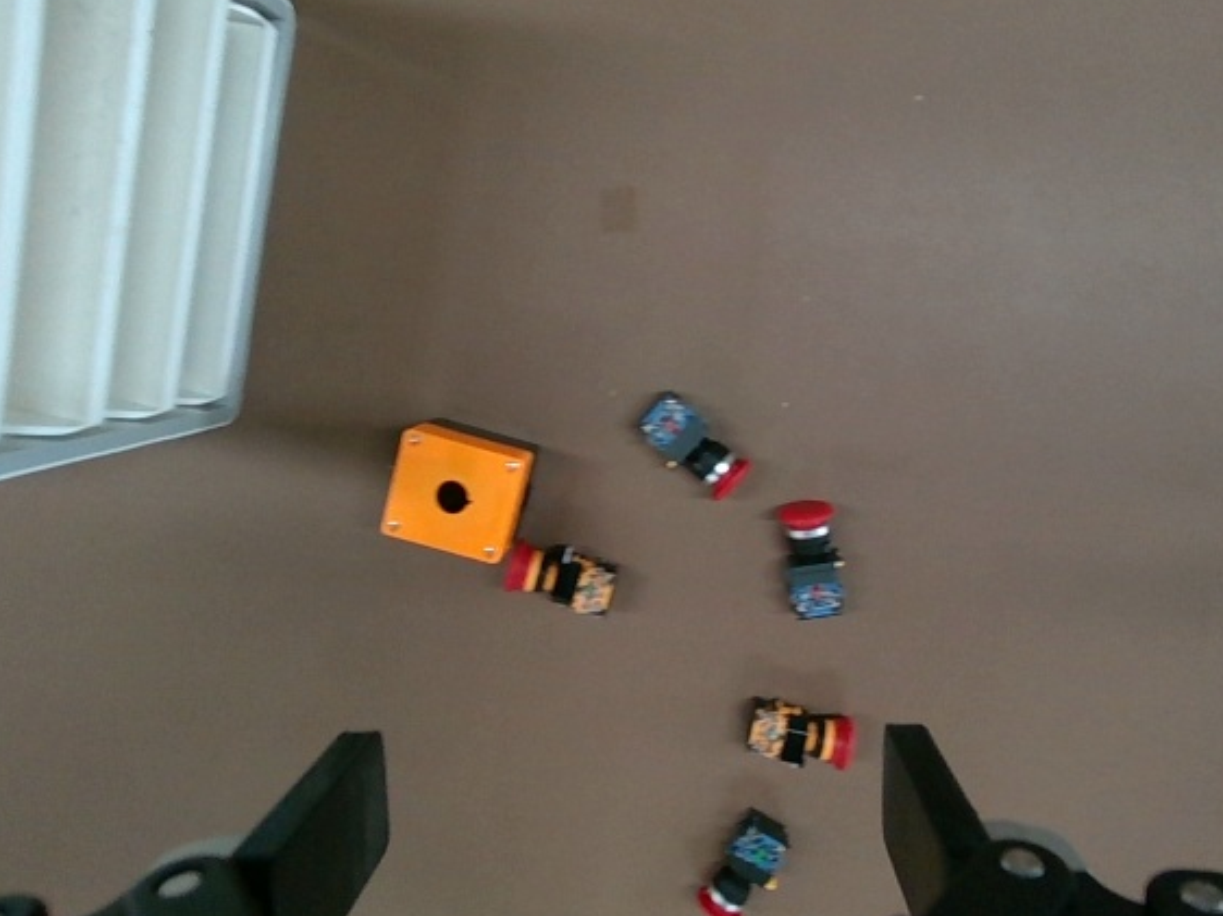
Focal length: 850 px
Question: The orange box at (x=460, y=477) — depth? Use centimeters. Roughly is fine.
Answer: 54 centimeters

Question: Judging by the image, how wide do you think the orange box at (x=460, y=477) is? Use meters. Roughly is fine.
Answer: 0.08 meters

